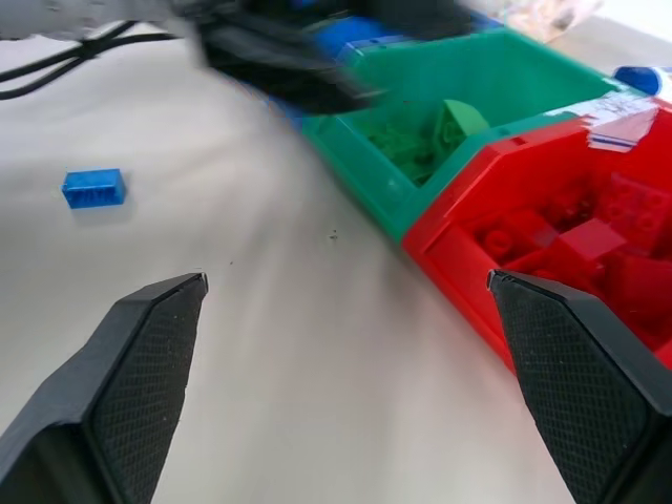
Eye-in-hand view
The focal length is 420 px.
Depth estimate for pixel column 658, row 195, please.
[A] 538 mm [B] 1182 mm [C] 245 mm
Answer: C
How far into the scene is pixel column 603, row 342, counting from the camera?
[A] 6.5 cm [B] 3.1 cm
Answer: A
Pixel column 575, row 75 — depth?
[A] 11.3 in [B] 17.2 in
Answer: A
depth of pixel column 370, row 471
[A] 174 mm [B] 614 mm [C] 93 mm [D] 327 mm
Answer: A
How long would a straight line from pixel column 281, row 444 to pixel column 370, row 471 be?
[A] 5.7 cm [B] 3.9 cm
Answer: B
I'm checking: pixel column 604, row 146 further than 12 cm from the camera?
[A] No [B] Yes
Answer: B
